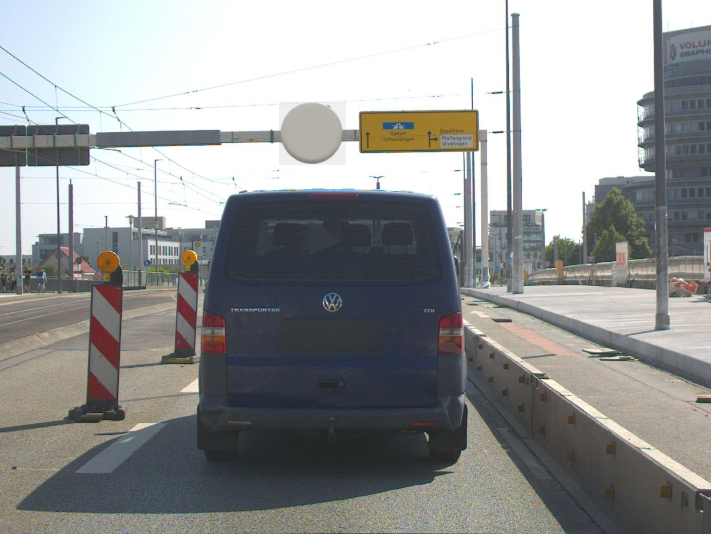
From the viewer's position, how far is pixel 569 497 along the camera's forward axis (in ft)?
31.1

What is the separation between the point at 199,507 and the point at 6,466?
226 cm

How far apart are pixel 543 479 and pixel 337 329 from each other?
68.3 inches

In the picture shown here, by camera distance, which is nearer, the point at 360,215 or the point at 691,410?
the point at 360,215

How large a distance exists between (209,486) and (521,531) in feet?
7.64

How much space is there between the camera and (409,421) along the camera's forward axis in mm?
9766

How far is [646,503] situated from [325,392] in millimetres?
2740

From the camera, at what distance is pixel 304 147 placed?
244ft

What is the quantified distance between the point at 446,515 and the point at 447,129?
216 ft

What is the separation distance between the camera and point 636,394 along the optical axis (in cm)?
1623

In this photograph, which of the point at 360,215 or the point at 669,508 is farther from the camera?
the point at 360,215

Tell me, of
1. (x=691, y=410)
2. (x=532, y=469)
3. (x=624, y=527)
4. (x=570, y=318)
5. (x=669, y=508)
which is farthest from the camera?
(x=570, y=318)

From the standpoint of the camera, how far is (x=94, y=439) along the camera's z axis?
483 inches

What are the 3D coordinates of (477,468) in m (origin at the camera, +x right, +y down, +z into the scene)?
(0.86, 1.40, 10.69)

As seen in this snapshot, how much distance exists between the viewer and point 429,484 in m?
9.95

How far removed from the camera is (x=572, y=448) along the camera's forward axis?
1043cm

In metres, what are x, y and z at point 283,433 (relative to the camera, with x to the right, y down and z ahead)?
(-0.46, 1.06, 9.82)

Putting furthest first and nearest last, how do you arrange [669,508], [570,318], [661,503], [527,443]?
[570,318] > [527,443] > [661,503] > [669,508]

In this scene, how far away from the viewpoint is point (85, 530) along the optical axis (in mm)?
8347

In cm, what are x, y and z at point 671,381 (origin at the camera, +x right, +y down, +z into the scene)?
(395, 142, 1902)

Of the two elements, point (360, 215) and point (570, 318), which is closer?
point (360, 215)

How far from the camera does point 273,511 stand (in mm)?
8923

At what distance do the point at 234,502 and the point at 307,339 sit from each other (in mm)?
1285
